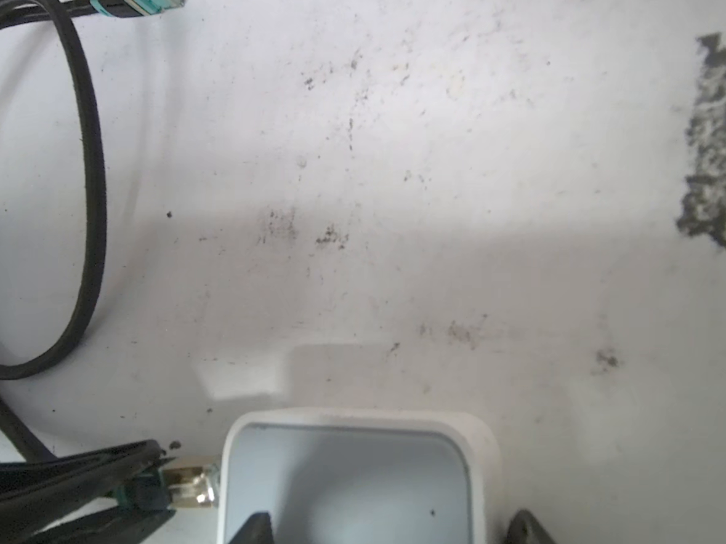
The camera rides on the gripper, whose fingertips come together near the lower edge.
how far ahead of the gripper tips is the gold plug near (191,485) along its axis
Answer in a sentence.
To be level with the gold plug near (191,485), the gripper must still advance 22 mm.
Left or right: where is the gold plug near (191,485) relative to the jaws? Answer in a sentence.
To grasp the gold plug near (191,485), the jaws have to slide left.
